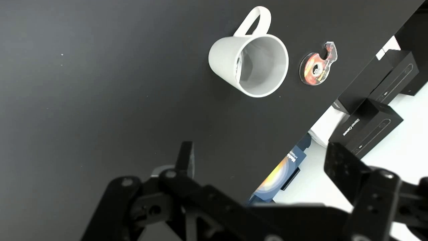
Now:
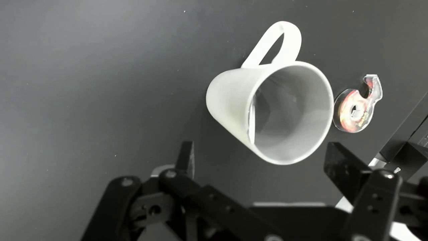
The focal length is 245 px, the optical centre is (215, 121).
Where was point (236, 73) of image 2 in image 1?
[229, 40]
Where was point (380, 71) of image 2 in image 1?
[337, 39]
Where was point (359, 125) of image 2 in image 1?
[318, 79]
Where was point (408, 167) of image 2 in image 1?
[364, 118]
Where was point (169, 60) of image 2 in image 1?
[183, 29]
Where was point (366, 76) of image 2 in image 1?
[326, 43]
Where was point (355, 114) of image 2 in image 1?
[317, 71]
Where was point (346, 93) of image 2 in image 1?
[310, 55]
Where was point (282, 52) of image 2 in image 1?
[258, 27]
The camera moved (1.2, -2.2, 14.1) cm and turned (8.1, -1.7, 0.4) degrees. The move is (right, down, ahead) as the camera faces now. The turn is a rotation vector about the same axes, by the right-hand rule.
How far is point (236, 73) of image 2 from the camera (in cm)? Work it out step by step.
Match in image 1: (229, 40)
Lens distortion: small
Corrected for the turn = (229, 40) rotated by (-8.1, 1.7, -0.4) degrees = (235, 77)
Shift in y = 77 - 73 = 4 px, too small to triangulate
Depth by eye ~ 25.1 cm
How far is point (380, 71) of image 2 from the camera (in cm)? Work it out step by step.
Match in image 1: (337, 39)
Lens distortion: small
Corrected for the turn = (337, 39) rotated by (-8.1, 1.7, -0.4) degrees = (341, 74)
Shift in x = 341 - 380 = -39 px
Pixels from centre = 341 - 215 = 126 px
Depth = (focal length * move right - pixels from centre * move ahead) / shift = (245 * 1.2 - 126 * 14.1) / (-39) = (294 - 1776.6) / (-39) = -1482.6 / (-39) = 38.0 cm
